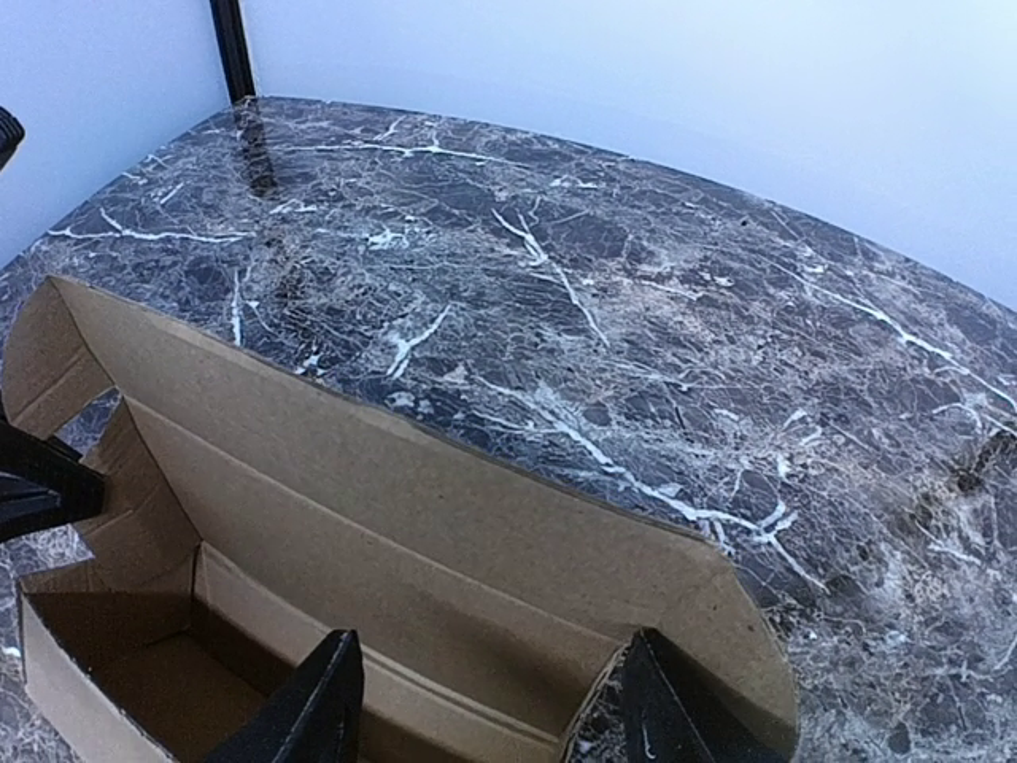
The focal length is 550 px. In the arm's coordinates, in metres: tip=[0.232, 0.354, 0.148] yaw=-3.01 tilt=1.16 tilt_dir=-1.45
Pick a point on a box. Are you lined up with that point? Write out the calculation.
Box: pixel (280, 512)
Going straight down, the gripper lands at: (487, 716)
Offset right in the image ≈ -0.059 m
Offset up in the image ≈ 0.042 m
Image right, in the arm's axes = (cos(yaw), sin(yaw)) = (cos(-3.01), sin(-3.01)) = (-0.991, -0.131)
Image up, in the arm's axes = (-sin(yaw), cos(yaw)) = (0.131, -0.991)
Move = offset right × image right + offset up × image up = -0.059 × (-0.991, -0.131) + 0.042 × (0.131, -0.991) = (0.064, -0.034) m
Target = tip + move = (0.232, 0.354) + (0.064, -0.034) = (0.296, 0.320) m
Length of the move = √(0.064² + (-0.034)²) = 0.072 m
Lined up (within 0.02 m)? 0.072 ≥ 0.02, so no
